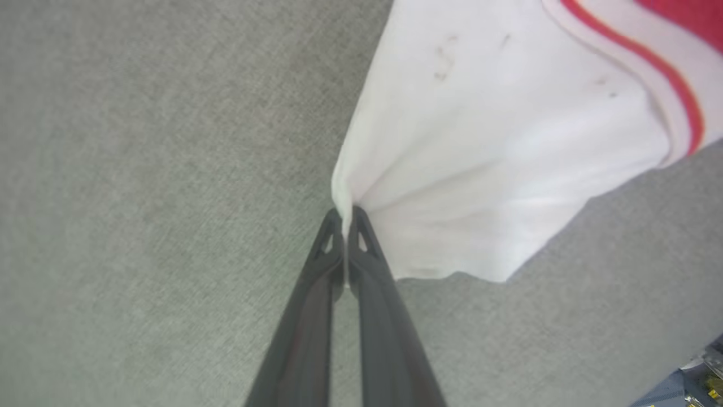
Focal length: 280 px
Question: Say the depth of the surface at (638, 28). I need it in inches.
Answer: Approximately 3.5 in.

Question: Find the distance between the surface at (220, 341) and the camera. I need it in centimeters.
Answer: Approximately 13.1 cm.

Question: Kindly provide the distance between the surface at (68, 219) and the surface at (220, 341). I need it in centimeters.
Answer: Approximately 9.4 cm.

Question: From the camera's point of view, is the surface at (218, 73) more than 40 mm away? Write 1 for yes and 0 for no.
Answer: 1

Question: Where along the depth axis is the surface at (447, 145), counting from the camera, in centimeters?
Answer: Approximately 10.0 cm.

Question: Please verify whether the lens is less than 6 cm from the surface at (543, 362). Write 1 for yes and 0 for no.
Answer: 0

